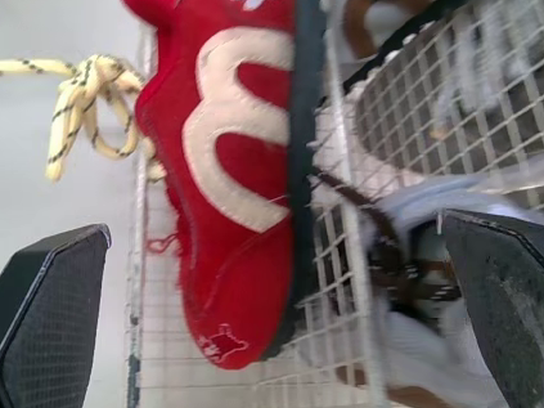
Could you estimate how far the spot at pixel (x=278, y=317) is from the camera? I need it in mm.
Close to 185 millimeters.

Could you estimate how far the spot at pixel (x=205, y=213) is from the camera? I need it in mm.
174 millimeters.

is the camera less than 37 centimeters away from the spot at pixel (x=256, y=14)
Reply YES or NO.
YES

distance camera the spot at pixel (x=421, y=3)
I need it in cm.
That's 20 centimeters.

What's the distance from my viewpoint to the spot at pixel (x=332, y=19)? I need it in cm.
The camera is 21 centimeters from the spot at pixel (x=332, y=19).

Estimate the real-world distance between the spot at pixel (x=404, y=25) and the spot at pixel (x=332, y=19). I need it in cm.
~3 centimeters

